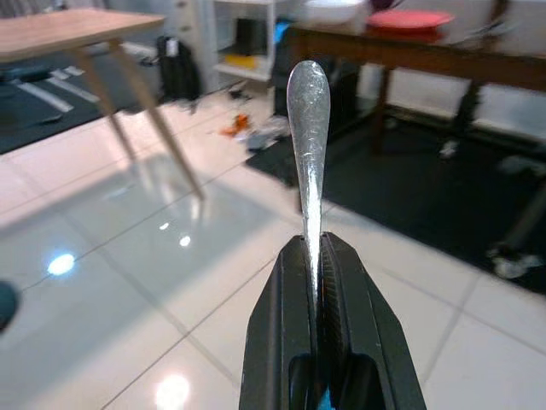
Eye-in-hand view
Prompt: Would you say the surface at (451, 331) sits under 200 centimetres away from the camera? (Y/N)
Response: Y

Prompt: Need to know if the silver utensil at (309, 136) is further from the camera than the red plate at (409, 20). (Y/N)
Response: N

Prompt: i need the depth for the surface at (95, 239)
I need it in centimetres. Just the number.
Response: 116.9

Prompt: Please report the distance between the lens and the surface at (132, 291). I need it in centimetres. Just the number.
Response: 98.3

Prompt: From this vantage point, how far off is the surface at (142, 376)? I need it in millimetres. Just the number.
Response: 793

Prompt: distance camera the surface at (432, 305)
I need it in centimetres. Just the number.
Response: 91.9

